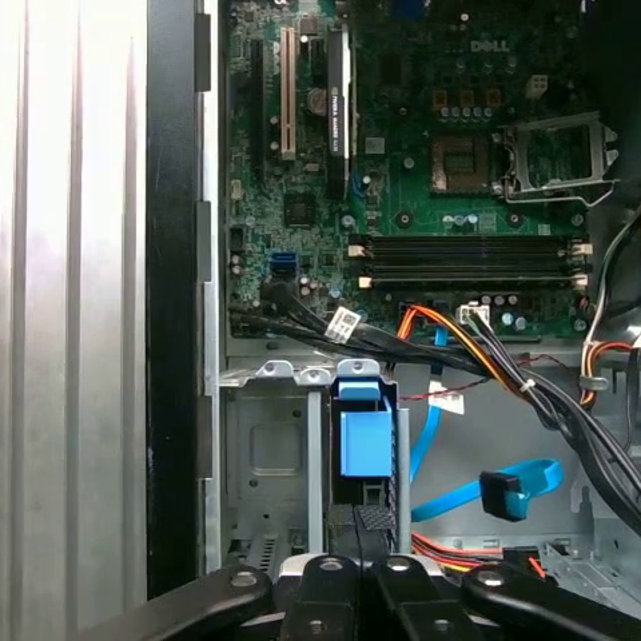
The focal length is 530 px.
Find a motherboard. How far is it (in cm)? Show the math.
Pixel: (417, 143)
Opposite edges: (229, 170), (604, 170)
Span in pixels = 604 - 229 = 375 px
Physical span ≈ 24.5 cm
Depth = focal length · physical span / span in pixels = 530 · 24.5 / 375 = 34.6 cm
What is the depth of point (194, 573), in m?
0.198
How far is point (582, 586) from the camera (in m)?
0.305
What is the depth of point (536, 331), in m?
0.359
